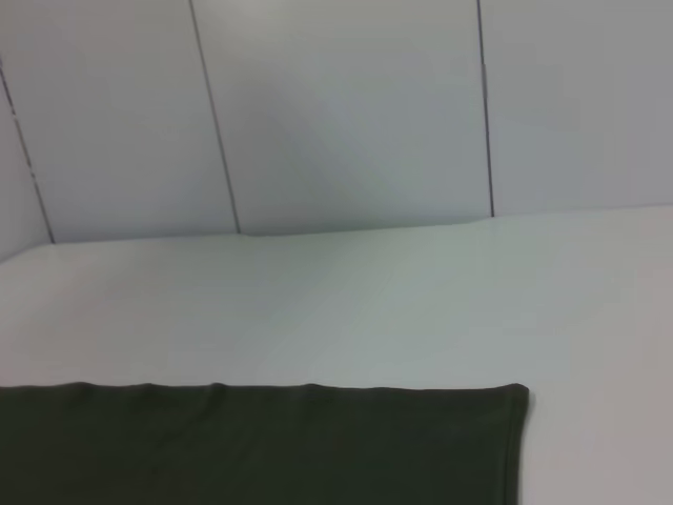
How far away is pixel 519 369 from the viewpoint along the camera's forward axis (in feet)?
1.65

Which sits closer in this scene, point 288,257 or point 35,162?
point 288,257

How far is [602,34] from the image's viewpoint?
748 millimetres

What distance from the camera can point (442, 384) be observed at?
49.8 centimetres

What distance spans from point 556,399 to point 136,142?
774mm

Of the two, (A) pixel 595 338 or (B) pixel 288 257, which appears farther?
(B) pixel 288 257

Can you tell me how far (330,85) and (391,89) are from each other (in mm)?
85

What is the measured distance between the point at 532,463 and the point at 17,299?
0.73m

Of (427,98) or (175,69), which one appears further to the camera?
(175,69)

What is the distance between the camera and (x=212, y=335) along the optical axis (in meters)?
0.66

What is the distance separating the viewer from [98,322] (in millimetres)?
740

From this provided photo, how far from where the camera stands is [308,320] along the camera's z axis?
2.147 feet

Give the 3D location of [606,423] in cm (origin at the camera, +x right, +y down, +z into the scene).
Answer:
(17.3, 11.1, 42.4)

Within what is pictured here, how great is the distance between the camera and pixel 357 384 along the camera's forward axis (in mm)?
518

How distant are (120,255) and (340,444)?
0.66 m

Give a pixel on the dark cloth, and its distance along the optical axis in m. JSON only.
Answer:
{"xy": [263, 447], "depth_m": 0.453}

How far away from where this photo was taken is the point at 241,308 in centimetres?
71.0

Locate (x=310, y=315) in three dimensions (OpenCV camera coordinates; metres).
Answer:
(-0.034, 0.063, 0.665)
